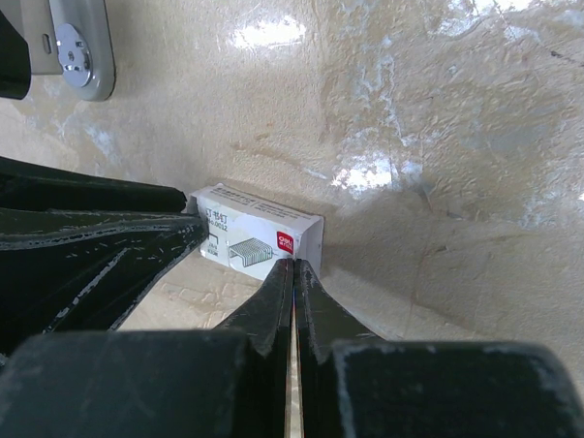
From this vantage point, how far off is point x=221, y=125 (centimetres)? approx. 16.3 cm
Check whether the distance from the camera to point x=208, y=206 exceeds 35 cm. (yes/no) no
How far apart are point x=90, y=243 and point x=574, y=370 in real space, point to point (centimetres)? approx. 16.5 cm
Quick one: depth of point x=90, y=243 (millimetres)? approx. 127 mm
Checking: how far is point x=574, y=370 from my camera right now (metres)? approx. 0.121 m
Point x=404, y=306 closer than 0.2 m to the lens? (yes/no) yes
